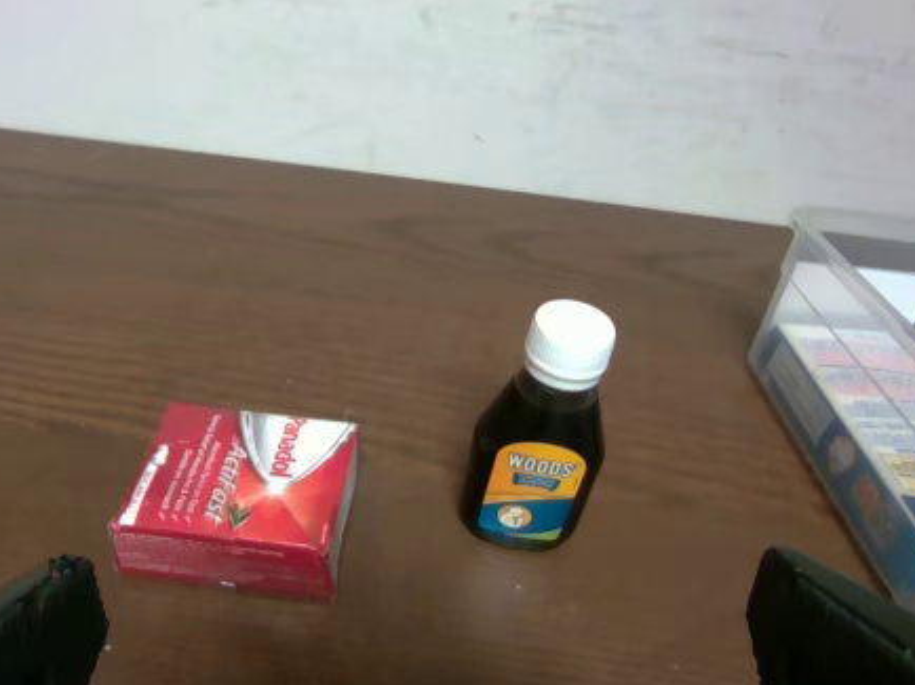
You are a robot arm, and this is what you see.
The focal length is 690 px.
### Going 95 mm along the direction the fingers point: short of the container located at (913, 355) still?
Yes.

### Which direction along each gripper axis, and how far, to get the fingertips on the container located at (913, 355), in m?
Move 0.211 m to the right, 0.056 m down and 0.183 m forward.

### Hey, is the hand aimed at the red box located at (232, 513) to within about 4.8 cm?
No.

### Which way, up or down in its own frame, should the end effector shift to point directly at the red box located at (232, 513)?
To aim directly at the red box located at (232, 513), the end effector must shift, in its own frame, down.

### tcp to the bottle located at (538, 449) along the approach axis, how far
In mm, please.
The bottle located at (538, 449): 148 mm.

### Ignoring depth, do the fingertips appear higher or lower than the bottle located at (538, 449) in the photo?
In the photo, the fingertips appear lower than the bottle located at (538, 449).

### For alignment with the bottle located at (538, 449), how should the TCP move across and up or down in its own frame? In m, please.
In the gripper's frame, pointing the fingers straight at the bottle located at (538, 449) calls for a shift of 0.050 m to the right and 0.079 m down.

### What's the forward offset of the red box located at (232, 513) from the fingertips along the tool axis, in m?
Approx. 0.135 m.

